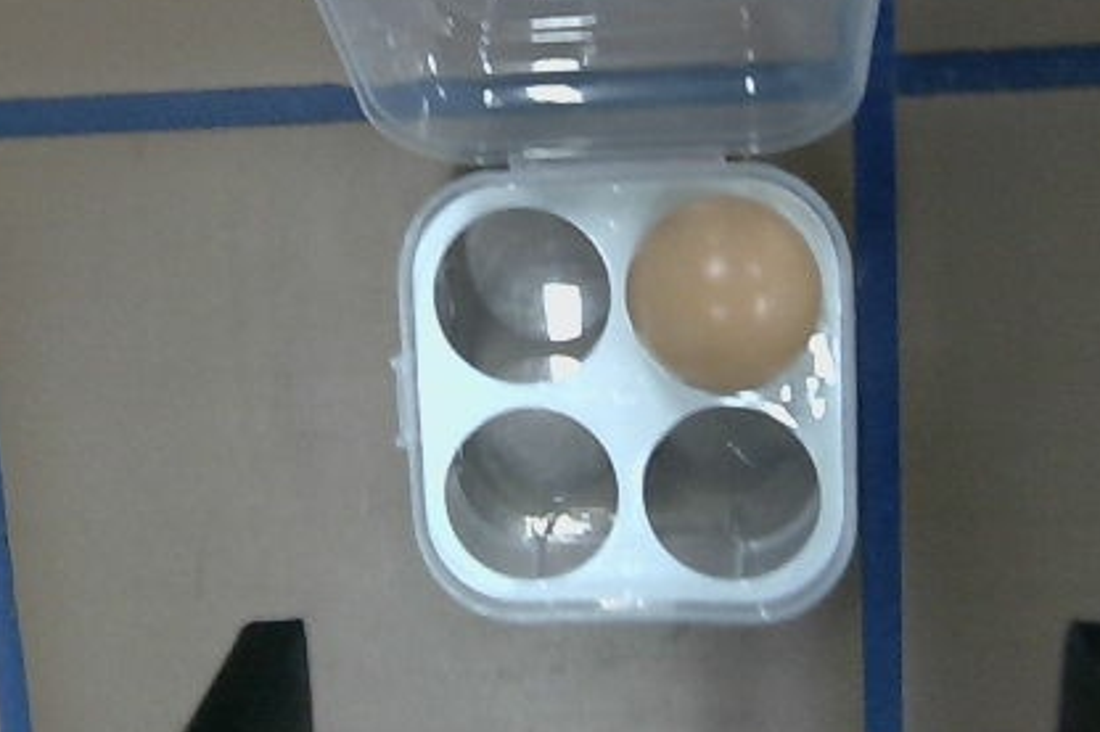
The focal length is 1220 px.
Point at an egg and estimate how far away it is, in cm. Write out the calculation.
Location: (723, 281)
Edges: (658, 224), (793, 359)
Apparent span = √((793 - 658)² + (359 - 224)²) = 191 px
Actual span ≈ 4.0 cm
Distance from the camera = focal length · actual span / apparent span = 1220 · 4.0 / 191 = 25.5 cm
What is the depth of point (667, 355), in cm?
25.8
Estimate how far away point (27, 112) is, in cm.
32.1
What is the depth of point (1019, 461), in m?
0.31
